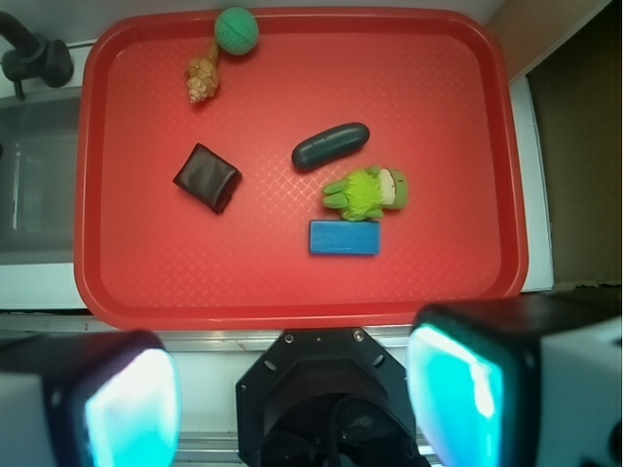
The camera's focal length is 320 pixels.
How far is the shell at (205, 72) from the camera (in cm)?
28.9
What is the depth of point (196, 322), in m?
0.271
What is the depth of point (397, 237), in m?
0.291
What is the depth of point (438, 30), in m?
0.308
